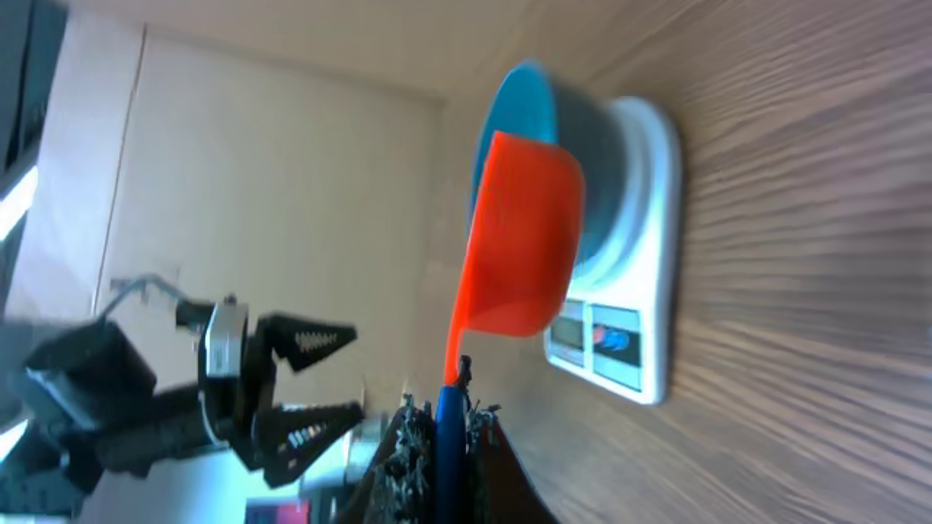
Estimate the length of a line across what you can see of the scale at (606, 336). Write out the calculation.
True span ≈ 21.3 cm
Edges: (603, 386), (626, 98)
Span in pixels = √((626 − 603)² + (386 − 98)²) = 289 px
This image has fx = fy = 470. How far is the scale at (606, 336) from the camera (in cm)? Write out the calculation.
Depth = focal length × true span / span in pixels = 470 × 21.3 / 289 = 34.6 cm
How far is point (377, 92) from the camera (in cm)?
108.0
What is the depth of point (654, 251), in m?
0.308
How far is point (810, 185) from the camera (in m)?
0.233
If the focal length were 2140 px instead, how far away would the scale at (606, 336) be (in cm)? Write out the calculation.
Depth = focal length × true span / span in pixels = 2140 × 21.3 / 289 = 157.7 cm
